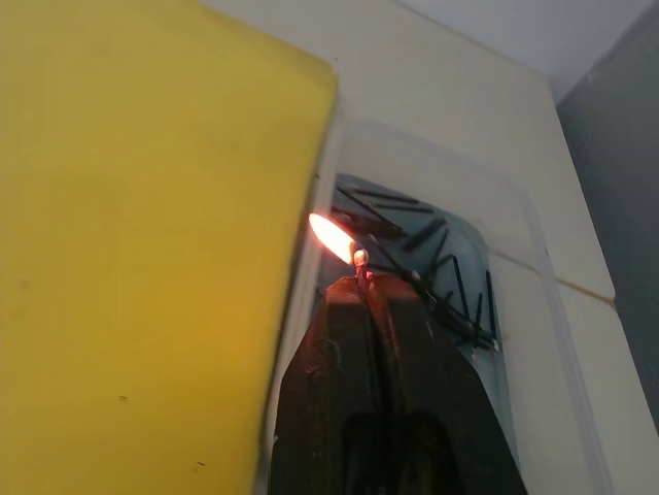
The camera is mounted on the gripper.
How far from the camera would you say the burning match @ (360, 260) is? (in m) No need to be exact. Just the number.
0.11
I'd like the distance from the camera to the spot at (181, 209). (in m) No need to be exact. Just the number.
0.21
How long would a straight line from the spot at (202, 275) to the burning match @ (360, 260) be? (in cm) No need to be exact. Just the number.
11
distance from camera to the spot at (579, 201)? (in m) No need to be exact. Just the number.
0.41
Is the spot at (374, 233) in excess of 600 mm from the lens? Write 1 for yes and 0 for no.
0
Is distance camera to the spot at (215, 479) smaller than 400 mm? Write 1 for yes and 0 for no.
1
